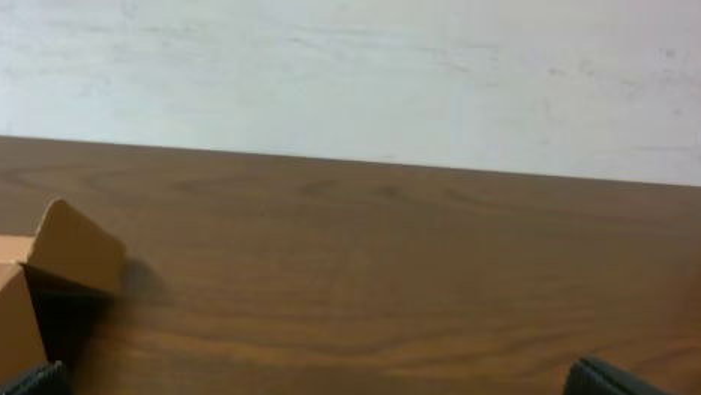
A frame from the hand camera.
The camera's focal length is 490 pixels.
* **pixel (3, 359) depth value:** 0.208 m.
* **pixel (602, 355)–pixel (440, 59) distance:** 0.346 m.
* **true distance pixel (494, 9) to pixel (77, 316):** 0.502 m.
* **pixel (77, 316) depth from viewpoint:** 0.327 m.
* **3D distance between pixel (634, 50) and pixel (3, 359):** 0.655 m.
